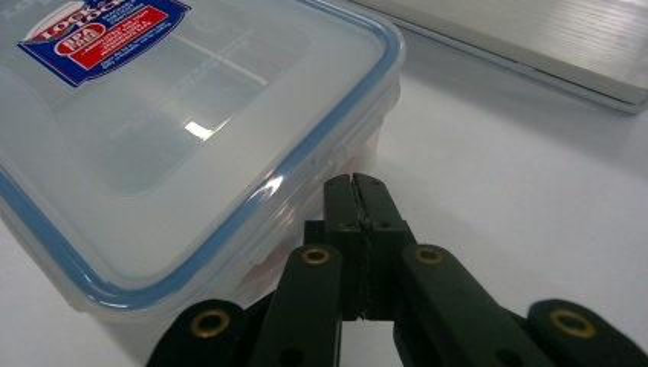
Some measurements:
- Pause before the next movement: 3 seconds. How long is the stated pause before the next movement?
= 3 seconds.
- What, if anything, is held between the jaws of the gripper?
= Nothing is held.
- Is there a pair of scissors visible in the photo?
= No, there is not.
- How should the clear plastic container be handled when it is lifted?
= Grip it firmly by its sides and keep it level, without squeezing so hard that the plastic deforms.
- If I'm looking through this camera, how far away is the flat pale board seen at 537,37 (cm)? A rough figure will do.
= 20
